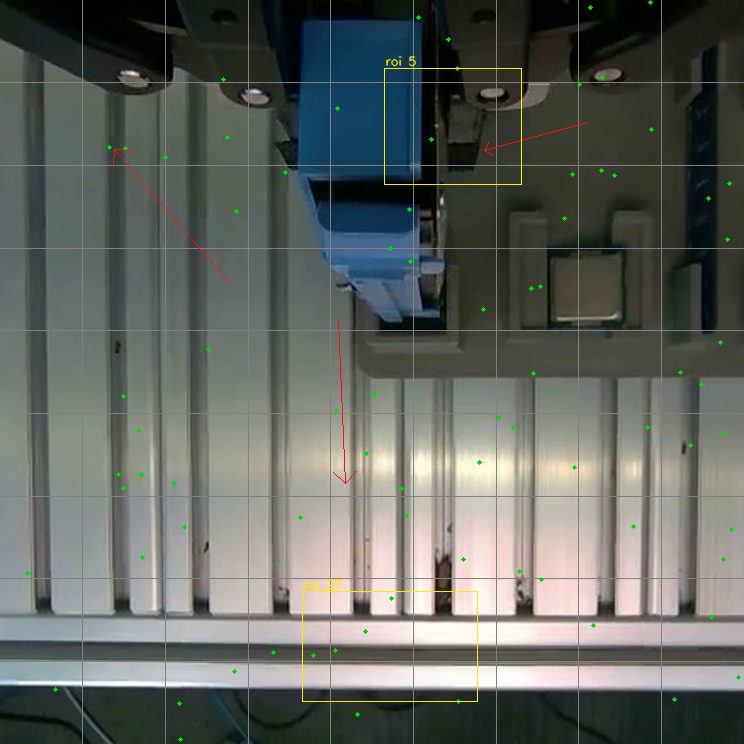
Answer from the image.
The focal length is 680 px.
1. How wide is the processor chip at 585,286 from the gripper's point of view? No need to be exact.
My estimate is 0.03 m.
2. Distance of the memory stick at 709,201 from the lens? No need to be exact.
Looks like 0.29 m.
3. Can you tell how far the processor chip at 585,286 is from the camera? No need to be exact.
Roughly 0.31 m from the viewpoint.
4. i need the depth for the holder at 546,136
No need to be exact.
Roughly 0.31 m from the viewpoint.
